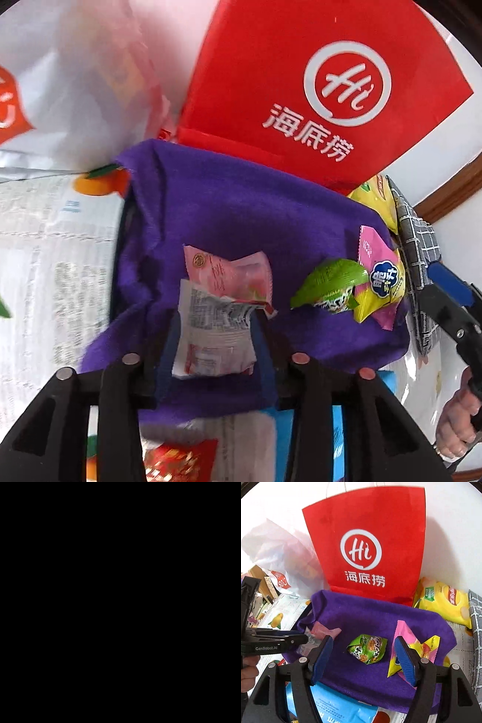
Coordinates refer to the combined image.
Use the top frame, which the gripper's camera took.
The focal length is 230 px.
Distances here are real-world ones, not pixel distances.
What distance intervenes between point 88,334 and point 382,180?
47.1 cm

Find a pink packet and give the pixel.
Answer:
[230,271]

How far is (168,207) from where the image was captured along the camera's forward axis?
19.0cm

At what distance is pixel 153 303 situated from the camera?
5.80 inches

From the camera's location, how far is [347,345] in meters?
0.212

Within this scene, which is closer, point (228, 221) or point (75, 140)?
point (75, 140)

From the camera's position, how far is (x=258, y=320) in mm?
106

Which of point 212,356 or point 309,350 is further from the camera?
point 309,350

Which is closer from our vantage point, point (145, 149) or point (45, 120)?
point (45, 120)

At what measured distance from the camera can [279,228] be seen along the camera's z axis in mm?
237

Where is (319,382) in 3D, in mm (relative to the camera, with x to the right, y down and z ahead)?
(28, 47, 63)

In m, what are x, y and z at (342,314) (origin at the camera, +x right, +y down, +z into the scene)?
(0.114, 0.078, 0.226)

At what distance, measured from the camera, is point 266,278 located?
0.165 meters

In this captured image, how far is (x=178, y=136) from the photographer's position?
189 mm

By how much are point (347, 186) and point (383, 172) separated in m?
0.251

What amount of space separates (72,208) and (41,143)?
65 millimetres

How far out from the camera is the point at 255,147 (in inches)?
8.17

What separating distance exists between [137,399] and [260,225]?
0.630ft
